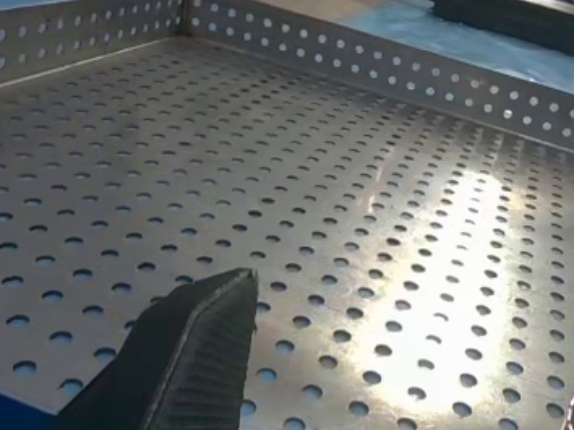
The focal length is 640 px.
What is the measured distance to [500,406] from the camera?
0.199 metres

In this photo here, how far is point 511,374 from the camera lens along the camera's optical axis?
0.216m

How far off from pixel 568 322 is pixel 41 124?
25.8cm

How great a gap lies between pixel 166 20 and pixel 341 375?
35.5 centimetres

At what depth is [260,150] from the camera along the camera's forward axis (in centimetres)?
34.1

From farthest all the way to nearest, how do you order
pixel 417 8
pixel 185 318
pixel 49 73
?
pixel 417 8 → pixel 49 73 → pixel 185 318

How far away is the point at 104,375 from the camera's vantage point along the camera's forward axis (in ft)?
0.245

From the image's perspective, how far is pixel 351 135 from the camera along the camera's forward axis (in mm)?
386

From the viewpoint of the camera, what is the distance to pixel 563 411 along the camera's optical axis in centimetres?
20.2

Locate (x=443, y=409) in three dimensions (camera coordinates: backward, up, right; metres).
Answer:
(-0.194, -0.062, 0.049)

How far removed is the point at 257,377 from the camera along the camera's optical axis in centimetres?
19.8

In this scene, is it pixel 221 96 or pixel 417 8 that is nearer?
pixel 221 96

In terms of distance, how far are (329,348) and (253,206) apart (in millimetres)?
92

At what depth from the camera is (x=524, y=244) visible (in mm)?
298

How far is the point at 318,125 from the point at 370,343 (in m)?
0.198

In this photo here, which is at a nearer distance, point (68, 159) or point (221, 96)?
point (68, 159)

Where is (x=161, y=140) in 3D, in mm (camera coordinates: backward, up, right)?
(-333, 37, -62)

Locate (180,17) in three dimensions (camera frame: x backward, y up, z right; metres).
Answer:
(-0.497, 0.148, -0.078)

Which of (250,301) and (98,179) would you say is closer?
(250,301)

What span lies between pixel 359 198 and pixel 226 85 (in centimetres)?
15.4

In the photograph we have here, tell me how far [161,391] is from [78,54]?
0.369 m

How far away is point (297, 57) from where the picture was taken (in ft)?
1.566

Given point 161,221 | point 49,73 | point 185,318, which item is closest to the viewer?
point 185,318
